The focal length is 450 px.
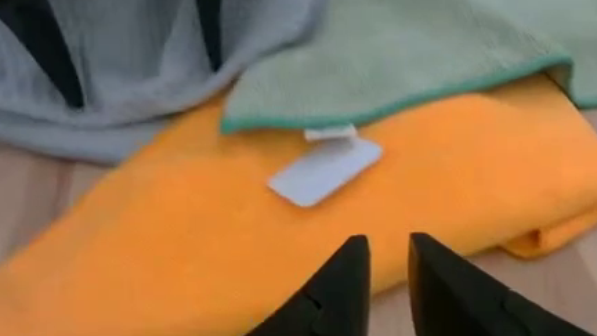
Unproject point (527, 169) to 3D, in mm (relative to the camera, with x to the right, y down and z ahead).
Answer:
(110, 1, 204)

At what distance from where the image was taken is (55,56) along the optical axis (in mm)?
233

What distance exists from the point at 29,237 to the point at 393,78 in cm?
19.5

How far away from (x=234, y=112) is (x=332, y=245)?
0.262ft

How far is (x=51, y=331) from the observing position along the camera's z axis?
0.17 m

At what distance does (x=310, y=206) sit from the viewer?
19.9 cm

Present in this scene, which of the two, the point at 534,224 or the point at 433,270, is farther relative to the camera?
the point at 534,224

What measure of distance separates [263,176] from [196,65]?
82 millimetres

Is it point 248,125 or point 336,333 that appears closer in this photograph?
point 336,333

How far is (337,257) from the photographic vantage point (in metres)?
0.09

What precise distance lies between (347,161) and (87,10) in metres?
0.18

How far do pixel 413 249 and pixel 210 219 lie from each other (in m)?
0.12

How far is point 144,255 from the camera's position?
18.8 cm

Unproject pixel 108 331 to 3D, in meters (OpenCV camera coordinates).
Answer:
(-0.069, 0.060, 0.169)

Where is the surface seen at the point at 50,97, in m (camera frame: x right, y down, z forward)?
(-0.130, -0.037, 0.248)

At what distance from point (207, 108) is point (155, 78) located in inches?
1.26

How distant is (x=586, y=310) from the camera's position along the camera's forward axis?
183 mm

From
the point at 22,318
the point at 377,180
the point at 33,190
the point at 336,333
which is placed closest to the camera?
the point at 336,333

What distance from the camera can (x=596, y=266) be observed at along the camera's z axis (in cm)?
19.5

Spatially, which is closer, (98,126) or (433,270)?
(433,270)

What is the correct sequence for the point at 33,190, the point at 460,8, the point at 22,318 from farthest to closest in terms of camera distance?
the point at 460,8, the point at 33,190, the point at 22,318

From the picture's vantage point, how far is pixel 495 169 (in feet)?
0.67

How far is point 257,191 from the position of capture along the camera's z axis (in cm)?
20.6
